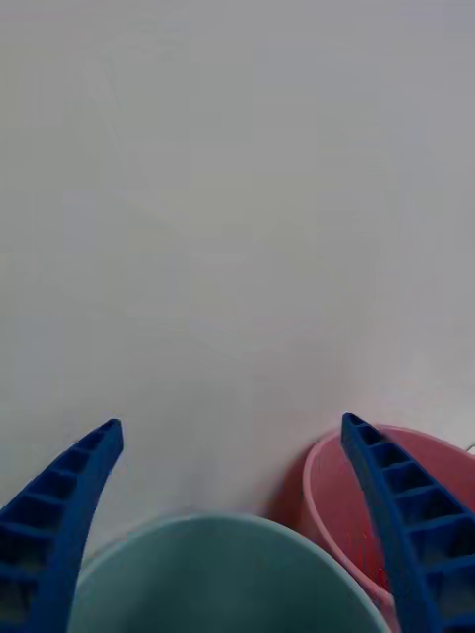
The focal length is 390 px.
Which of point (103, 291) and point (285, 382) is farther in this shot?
point (285, 382)

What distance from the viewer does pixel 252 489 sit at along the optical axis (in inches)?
10.82

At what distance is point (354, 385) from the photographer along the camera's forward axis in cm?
31.8

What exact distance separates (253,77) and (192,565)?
265 millimetres

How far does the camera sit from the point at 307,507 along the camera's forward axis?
25.2 cm

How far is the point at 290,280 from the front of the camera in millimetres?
226

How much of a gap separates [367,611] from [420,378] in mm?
252

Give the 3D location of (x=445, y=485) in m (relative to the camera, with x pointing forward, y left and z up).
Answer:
(0.324, -0.176, -0.140)

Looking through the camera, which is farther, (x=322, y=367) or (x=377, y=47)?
(x=322, y=367)

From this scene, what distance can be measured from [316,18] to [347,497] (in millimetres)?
337

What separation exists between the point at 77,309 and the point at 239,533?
16.8 centimetres

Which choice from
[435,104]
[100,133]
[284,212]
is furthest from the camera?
[435,104]

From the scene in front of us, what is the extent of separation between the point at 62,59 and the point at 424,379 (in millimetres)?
405

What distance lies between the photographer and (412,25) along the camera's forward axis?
21.8 cm

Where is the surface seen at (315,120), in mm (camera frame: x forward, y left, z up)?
(197, -40, 101)

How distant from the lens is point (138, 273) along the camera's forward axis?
0.165 m

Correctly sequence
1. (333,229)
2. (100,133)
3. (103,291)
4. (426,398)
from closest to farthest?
(100,133) < (103,291) < (333,229) < (426,398)

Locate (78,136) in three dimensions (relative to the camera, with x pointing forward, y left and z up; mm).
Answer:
(134, 55, 63)

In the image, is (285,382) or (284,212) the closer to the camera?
(284,212)

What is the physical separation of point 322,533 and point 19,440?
179mm

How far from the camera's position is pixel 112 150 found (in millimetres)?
142

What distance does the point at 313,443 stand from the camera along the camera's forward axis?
1.014 feet

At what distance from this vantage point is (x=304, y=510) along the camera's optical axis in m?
0.258
